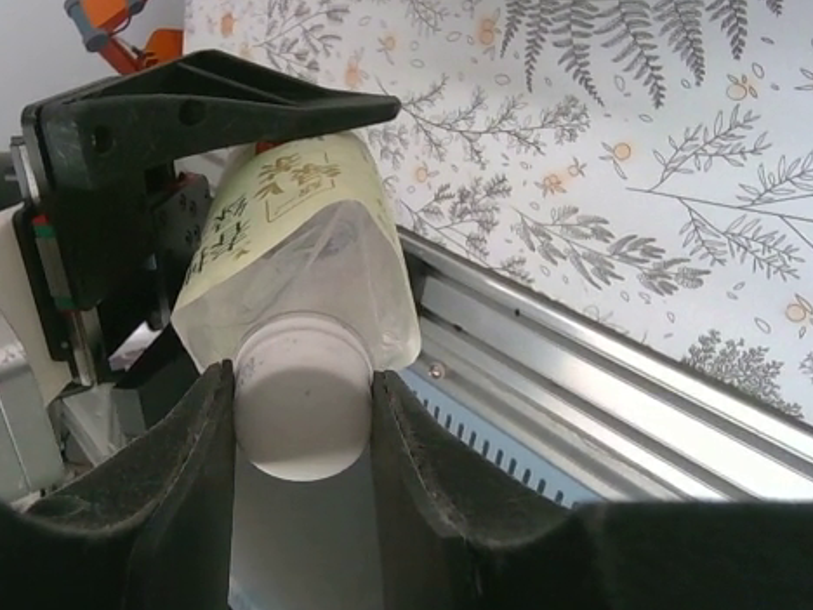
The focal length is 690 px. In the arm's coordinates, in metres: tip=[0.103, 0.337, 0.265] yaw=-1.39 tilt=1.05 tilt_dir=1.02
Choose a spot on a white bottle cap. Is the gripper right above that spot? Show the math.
White bottle cap: pixel (304, 384)
Where the gripper would land: (767, 252)
Gap right in the image: about 0.011 m (as if seen from straight overhead; perspective puts the point's pixel left of the landing spot)
Gap up in the image: about 0.005 m (as if seen from straight overhead; perspective puts the point's pixel below the landing spot)
Image right, in the arm's axes = (cos(yaw), sin(yaw)) = (cos(-1.39), sin(-1.39)) = (0.180, -0.984)
Image up, in the arm's axes = (-sin(yaw), cos(yaw)) = (0.984, 0.180)
Move = gap right * image right + gap up * image up = 0.011 * (0.180, -0.984) + 0.005 * (0.984, 0.180) = (0.007, -0.010) m
Target = tip + move = (0.103, 0.337) + (0.007, -0.010) = (0.110, 0.327) m
Length of the move = sqrt(0.007^2 + (-0.010)^2) = 0.012 m
Lined up (within 0.02 m)? 0.012 < 0.02, so yes
